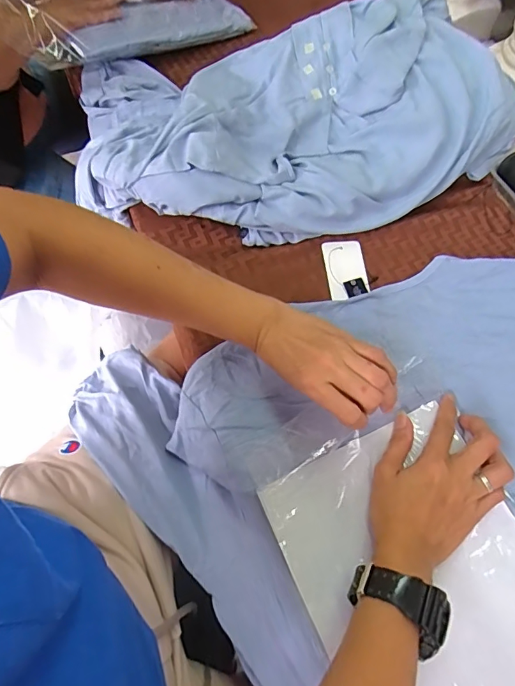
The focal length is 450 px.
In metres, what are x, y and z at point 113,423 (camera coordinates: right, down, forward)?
(-0.171, 0.094, 0.534)

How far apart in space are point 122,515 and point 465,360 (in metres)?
0.395

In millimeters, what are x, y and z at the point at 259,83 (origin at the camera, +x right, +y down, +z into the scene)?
(3, -347, 587)

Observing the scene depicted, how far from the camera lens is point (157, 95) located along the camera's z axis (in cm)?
59.2

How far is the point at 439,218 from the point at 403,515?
0.354 m

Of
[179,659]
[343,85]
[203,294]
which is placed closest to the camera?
[203,294]

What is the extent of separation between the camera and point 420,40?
1.826 feet

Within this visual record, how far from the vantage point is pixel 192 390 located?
18.64 inches

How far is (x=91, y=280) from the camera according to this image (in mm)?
361

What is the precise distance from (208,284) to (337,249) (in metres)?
0.204

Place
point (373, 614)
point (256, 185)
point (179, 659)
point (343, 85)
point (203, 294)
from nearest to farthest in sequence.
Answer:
point (373, 614), point (203, 294), point (179, 659), point (256, 185), point (343, 85)

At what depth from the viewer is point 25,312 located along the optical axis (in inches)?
28.53

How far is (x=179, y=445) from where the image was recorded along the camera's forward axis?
0.521 meters

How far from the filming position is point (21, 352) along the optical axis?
760 mm

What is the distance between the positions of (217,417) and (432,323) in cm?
25.6

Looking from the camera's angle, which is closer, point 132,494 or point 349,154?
point 132,494

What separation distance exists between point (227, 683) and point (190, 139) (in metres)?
0.602

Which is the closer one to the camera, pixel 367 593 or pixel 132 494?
pixel 367 593

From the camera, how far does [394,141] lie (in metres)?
0.543

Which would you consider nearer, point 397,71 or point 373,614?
point 373,614

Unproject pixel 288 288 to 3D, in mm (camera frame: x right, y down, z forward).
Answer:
(35, -63, 509)

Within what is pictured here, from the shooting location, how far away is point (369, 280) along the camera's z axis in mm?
512

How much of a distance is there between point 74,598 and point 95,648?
0.033 metres
